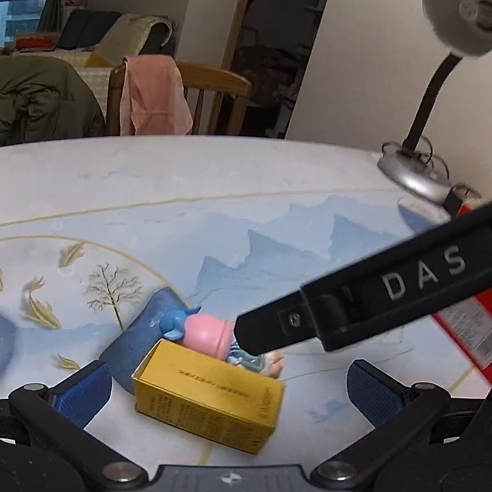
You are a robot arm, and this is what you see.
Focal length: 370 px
The longest visible dimension of the box at pixel (x=224, y=403) is 7 cm.
The box at pixel (x=224, y=403) sits 17 cm from the camera.
